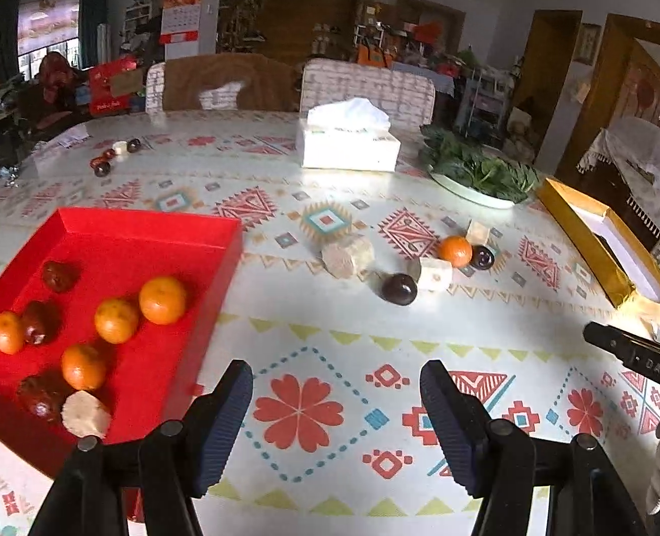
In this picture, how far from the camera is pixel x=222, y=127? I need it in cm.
54.6cm
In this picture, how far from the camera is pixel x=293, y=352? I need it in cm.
21.0cm
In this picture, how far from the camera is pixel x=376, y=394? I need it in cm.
19.2cm
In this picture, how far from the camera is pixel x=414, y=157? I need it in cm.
52.9cm
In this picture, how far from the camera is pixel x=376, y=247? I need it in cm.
31.0cm
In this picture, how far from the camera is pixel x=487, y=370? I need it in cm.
21.3cm
